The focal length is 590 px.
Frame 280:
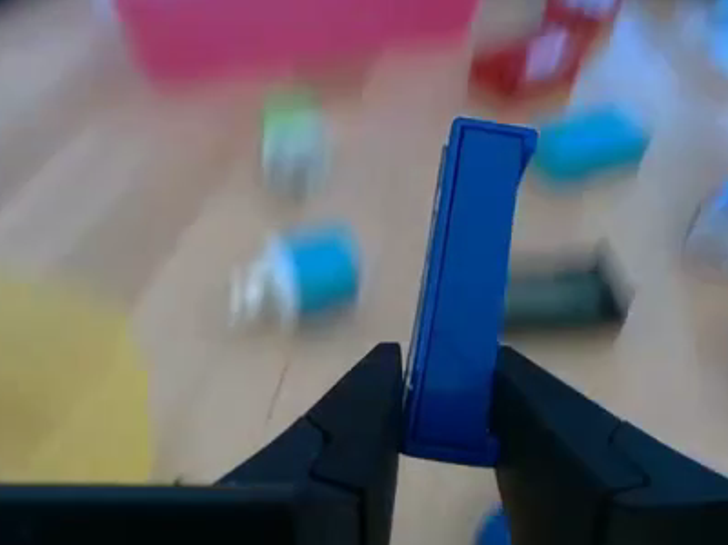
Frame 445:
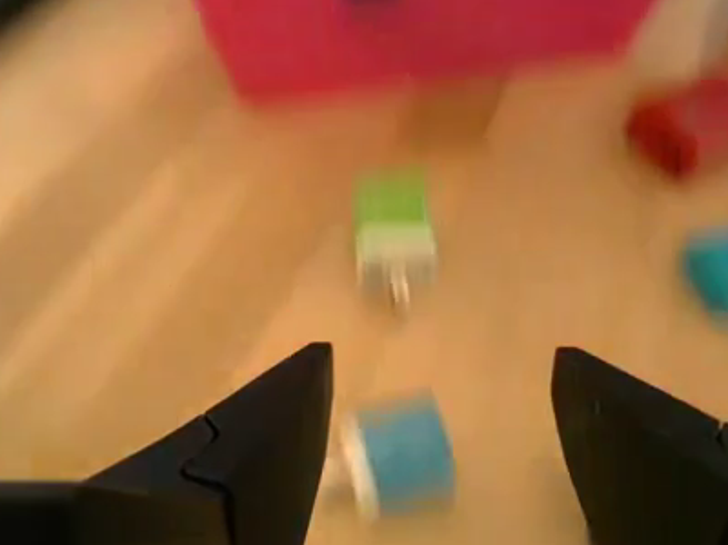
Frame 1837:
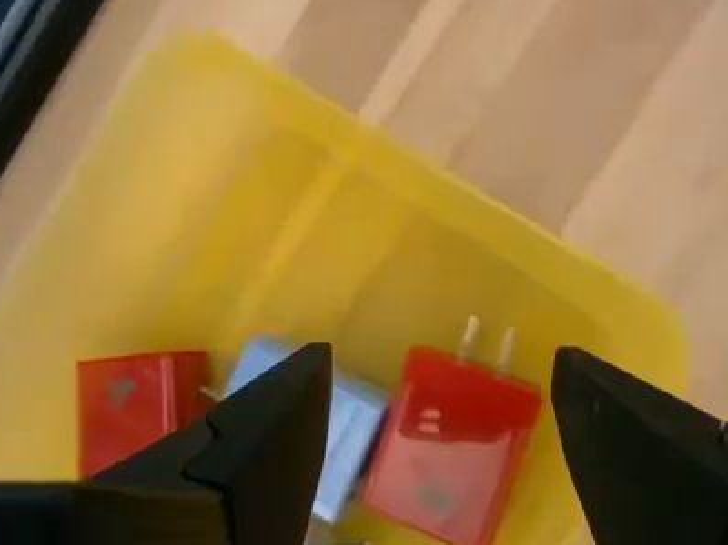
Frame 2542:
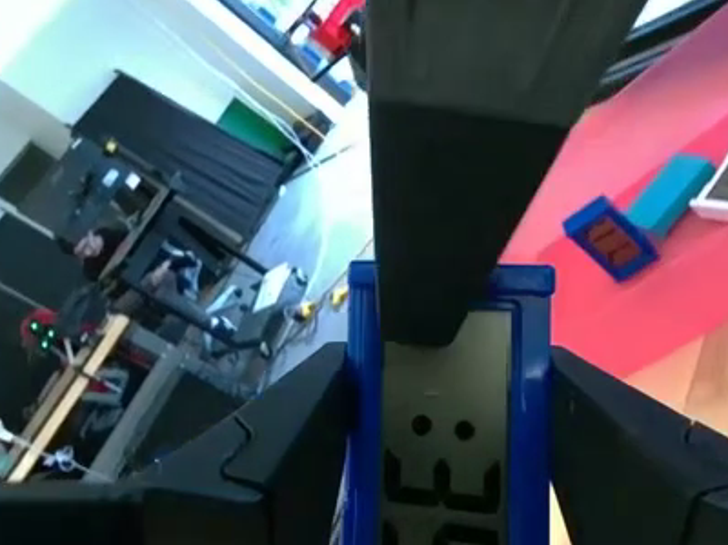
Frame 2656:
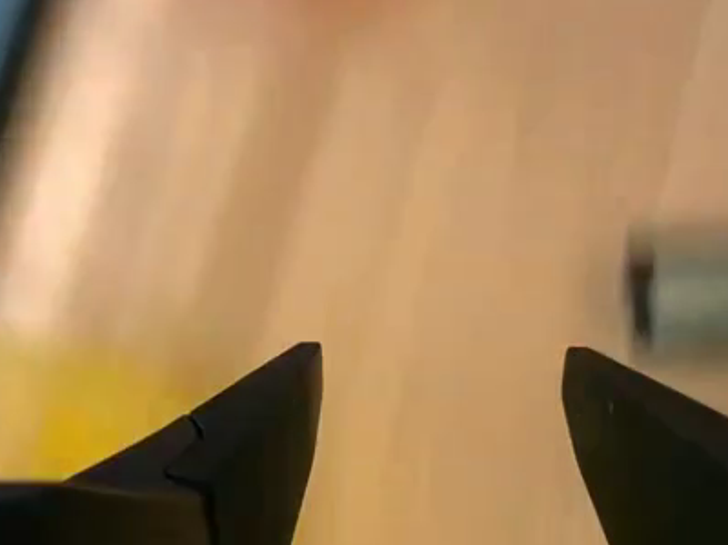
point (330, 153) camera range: 0.26 m
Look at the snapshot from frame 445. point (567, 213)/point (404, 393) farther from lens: Point (567, 213)
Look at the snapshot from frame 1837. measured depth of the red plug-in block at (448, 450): 0.19 m
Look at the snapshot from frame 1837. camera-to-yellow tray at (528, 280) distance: 0.21 m
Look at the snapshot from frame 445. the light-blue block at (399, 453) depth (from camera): 0.19 m
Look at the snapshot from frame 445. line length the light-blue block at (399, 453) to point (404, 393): 0.04 m
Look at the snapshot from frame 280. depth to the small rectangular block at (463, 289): 0.10 m
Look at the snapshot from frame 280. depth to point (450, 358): 0.10 m
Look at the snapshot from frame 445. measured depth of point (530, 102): 0.32 m
